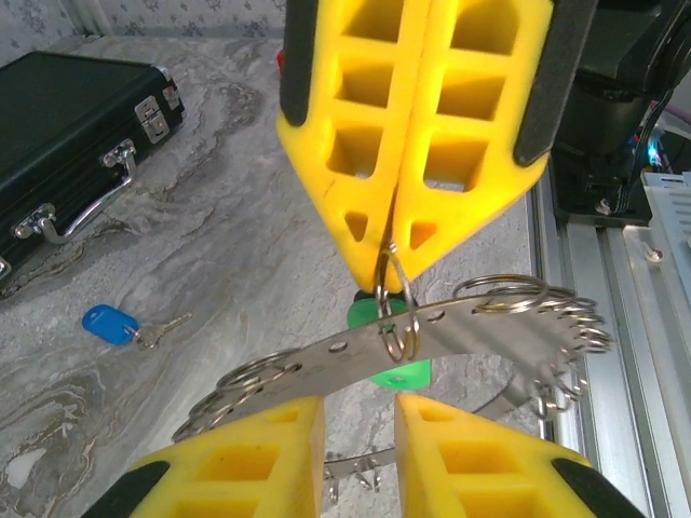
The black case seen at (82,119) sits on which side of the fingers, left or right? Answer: Left
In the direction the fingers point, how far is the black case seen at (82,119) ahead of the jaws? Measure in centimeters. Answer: 31.3 cm
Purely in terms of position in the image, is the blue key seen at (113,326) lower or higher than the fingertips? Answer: Higher
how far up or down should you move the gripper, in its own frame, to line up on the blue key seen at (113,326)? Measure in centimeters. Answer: 9.9 cm down
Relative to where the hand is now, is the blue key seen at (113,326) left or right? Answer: Left
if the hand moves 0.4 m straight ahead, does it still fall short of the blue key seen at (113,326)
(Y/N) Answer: N
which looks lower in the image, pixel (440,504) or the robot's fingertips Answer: Pixel (440,504)
